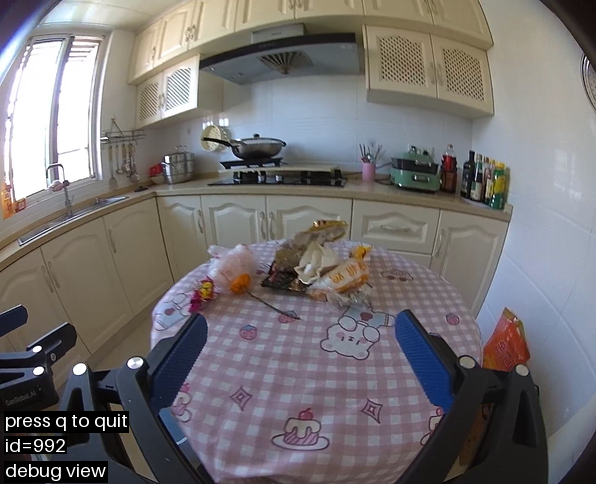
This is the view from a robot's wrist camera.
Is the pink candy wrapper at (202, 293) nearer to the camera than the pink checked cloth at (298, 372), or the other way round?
The pink checked cloth is the nearer one.
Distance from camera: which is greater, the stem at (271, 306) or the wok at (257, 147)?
The wok is further.
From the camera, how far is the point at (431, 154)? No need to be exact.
The point at (431, 154) sits about 123 centimeters away.
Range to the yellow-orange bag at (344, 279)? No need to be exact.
Depth: 38 centimeters.
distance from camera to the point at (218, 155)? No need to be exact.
That's 163 centimeters.
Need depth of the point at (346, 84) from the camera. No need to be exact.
It's about 121 centimeters away.
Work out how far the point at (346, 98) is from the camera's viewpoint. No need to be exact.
Roughly 125 centimeters.
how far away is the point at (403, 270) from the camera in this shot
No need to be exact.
Around 47 centimeters.
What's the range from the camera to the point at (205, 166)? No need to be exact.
Close to 169 centimeters.
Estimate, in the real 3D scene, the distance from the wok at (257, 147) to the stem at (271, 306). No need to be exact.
About 109 centimeters, straight-line.
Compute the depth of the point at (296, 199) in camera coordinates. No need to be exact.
The camera is 103 centimeters from the point at (296, 199).
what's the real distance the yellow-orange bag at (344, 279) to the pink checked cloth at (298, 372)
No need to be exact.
They're about 18 centimeters apart.
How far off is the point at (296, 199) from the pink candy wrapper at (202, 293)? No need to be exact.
Estimated: 75 centimeters.
